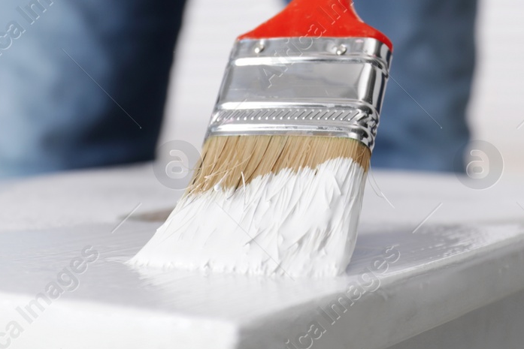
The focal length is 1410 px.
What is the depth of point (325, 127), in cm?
49.3
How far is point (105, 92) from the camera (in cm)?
86.3
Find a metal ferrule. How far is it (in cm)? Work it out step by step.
Position in the image: (304, 88)
Opposite edges: (219, 95), (386, 81)
Span in pixels = √((386 - 219)² + (95 - 81)²) = 168 px
Real span ≈ 5.9 cm
Distance = focal length · real span / span in pixels = 1410 · 5.9 / 168 = 49.5 cm
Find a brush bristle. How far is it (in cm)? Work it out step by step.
Position in the image: (266, 207)
Opposite edges: (134, 257), (364, 179)
Span in pixels = √((364 - 134)² + (257 - 179)²) = 243 px
Real span ≈ 8.3 cm
Distance = focal length · real span / span in pixels = 1410 · 8.3 / 243 = 48.2 cm
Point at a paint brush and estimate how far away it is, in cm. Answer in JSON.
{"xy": [286, 133], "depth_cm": 49.9}
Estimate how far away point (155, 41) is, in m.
0.89
